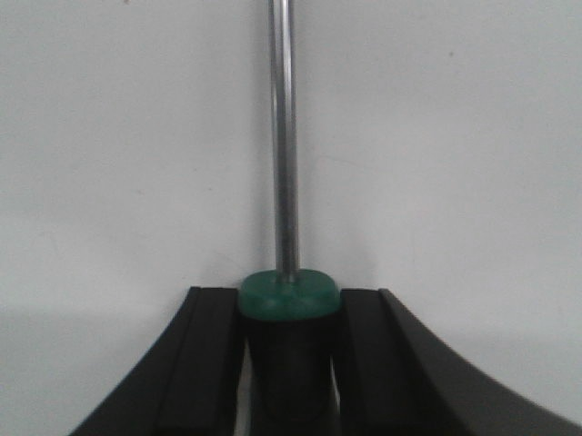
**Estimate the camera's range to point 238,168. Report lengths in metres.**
0.121

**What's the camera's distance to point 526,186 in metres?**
0.128

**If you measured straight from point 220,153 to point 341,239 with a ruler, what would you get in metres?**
0.041

